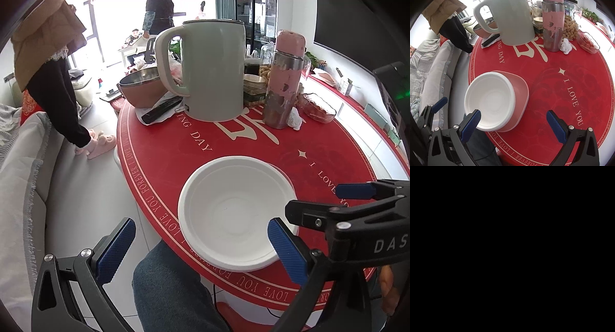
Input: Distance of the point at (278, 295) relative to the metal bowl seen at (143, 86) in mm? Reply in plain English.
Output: The actual distance between the metal bowl seen at (143, 86) and the point at (278, 295) is close to 490mm.
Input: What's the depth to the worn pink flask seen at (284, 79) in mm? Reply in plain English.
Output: In camera coordinates, the worn pink flask seen at (284, 79) has a depth of 234mm.
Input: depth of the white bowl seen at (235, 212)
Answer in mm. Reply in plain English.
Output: From the look of it, the white bowl seen at (235, 212) is 197mm from the camera.
